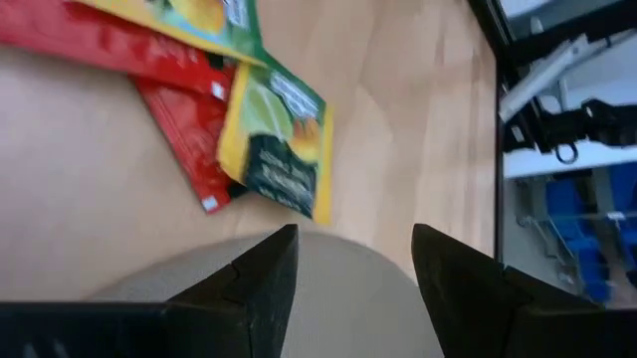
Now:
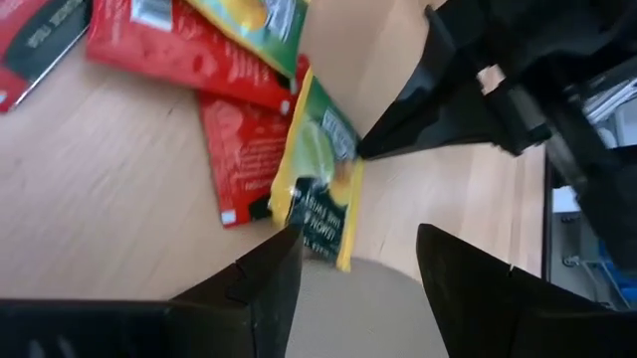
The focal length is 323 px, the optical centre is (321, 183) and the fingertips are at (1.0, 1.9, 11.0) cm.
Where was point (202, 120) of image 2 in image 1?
[148, 106]
